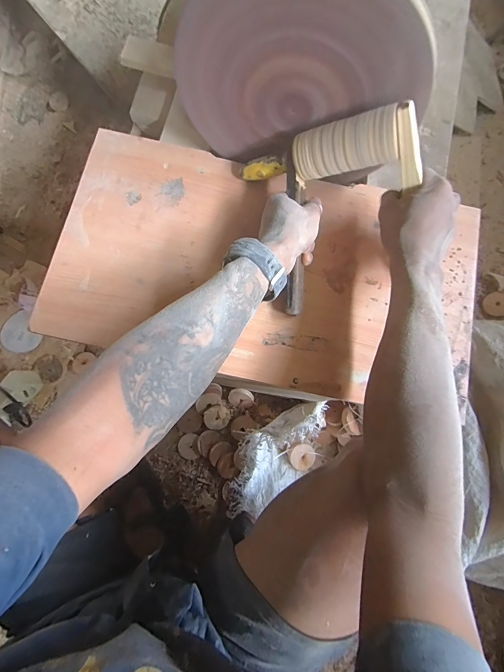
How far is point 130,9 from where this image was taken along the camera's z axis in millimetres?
817

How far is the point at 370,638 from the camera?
0.20 metres

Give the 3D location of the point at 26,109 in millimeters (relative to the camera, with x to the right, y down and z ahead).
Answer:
(-626, -629, 903)

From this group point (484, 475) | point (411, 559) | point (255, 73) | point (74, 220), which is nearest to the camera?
point (411, 559)

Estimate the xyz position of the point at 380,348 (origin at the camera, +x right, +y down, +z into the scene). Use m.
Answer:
(0.132, 0.013, 0.335)

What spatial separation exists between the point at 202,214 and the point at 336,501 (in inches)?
14.93

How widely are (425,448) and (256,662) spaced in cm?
31.1

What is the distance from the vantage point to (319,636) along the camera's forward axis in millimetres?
325

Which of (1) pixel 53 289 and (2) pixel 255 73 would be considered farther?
(1) pixel 53 289

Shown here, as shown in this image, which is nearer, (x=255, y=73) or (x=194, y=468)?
(x=255, y=73)

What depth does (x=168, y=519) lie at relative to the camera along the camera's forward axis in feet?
2.04

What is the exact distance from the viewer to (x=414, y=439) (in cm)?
26.3

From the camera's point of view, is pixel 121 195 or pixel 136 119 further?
pixel 136 119

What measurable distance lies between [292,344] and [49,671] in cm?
32.9

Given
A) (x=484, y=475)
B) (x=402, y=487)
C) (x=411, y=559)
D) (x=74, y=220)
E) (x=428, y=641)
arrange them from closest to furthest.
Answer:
1. (x=428, y=641)
2. (x=411, y=559)
3. (x=402, y=487)
4. (x=74, y=220)
5. (x=484, y=475)

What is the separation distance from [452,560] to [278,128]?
448mm

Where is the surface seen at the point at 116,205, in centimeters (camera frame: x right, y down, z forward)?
(-17.9, -17.3, 43.3)

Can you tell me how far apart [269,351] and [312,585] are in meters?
0.25

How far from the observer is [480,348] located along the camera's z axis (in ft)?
1.75

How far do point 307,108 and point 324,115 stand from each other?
21 millimetres

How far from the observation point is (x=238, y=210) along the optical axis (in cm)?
43.8

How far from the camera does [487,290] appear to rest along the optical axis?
28.36 inches

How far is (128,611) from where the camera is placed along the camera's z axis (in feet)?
1.18
